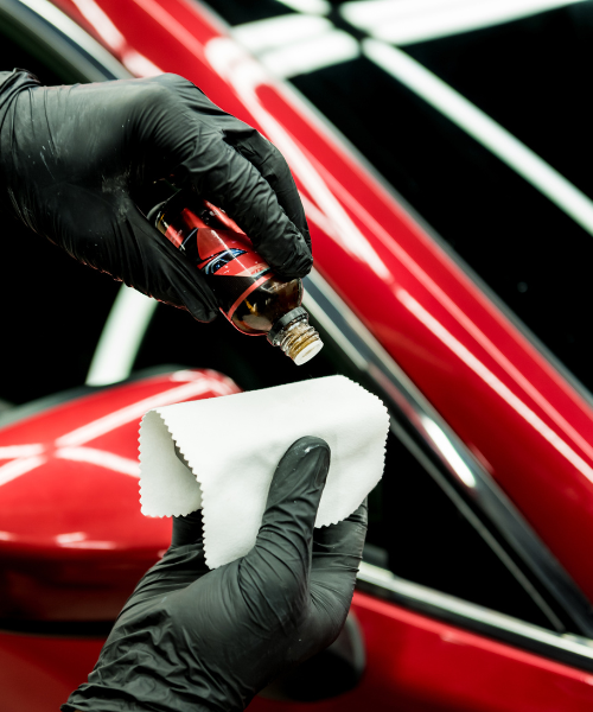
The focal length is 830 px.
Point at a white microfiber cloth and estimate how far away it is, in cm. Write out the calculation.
Position in the image: (256, 452)
Edges: (140, 485), (387, 424)
Span in pixels = sqrt((387 - 140)**2 + (485 - 424)**2) = 254 px
Physical span ~ 9.8 cm
Distance from the camera = focal length * physical span / span in pixels = 830 * 9.8 / 254 = 32.0 cm
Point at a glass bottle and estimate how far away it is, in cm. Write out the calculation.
Position in the image: (238, 274)
Edges: (169, 199), (313, 355)
Span in pixels = sqrt((313 - 169)**2 + (355 - 199)**2) = 212 px
Physical span ~ 8.5 cm
Distance from the camera = focal length * physical span / span in pixels = 830 * 8.5 / 212 = 33.3 cm
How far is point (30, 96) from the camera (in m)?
0.347
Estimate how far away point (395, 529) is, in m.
0.361
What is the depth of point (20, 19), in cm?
40.8
